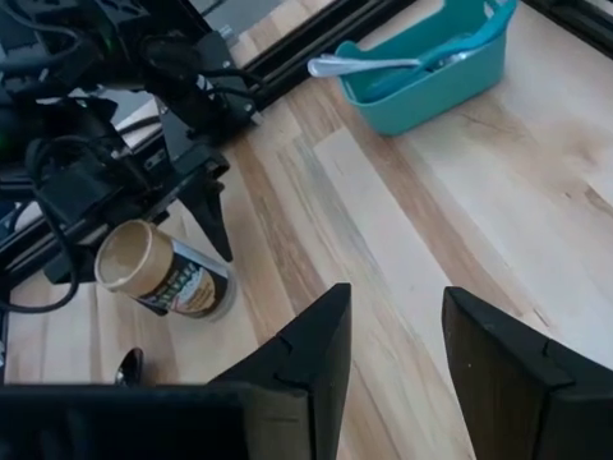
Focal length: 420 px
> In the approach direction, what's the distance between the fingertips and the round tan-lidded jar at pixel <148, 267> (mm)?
approximately 216 millimetres
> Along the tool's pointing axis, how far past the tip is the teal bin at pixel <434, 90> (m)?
approximately 0.298 metres
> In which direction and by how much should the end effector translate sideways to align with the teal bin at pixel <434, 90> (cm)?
5.5 centimetres right
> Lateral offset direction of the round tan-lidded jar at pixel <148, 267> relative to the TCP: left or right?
left
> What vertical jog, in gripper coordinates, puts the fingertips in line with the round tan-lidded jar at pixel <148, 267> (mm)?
93 millimetres down
